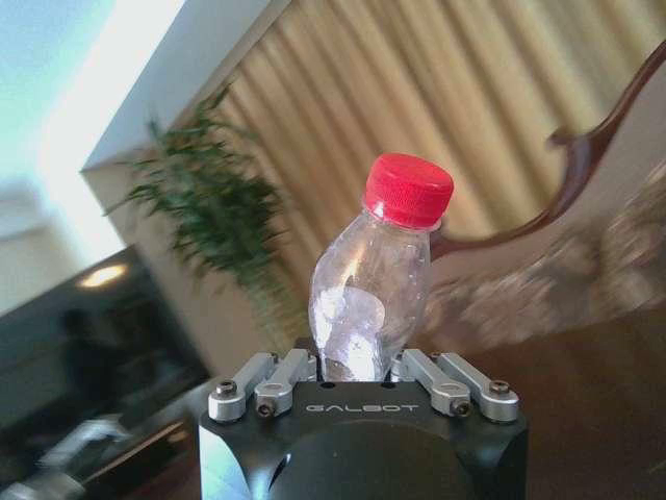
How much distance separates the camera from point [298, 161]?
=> That's 266.0 centimetres.
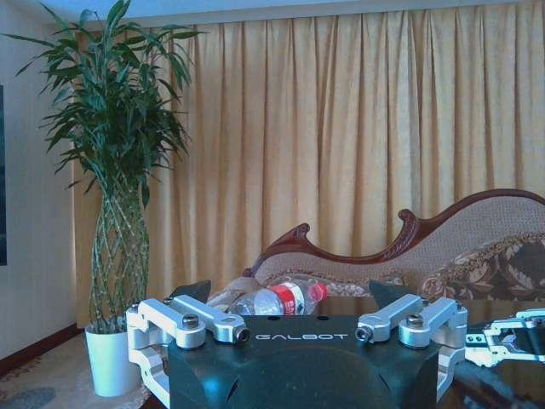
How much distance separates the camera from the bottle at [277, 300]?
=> That's 50.4 centimetres.
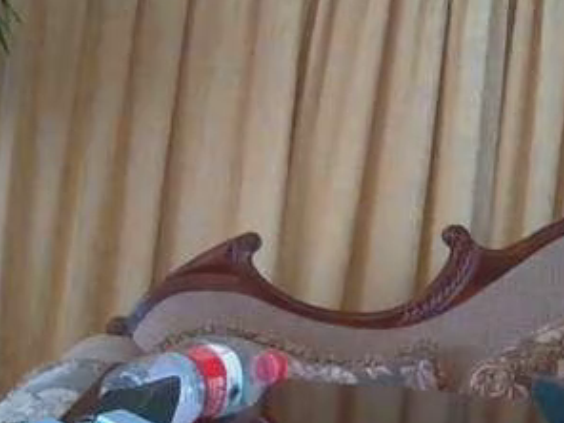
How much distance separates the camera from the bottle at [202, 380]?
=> That's 61.9 centimetres.
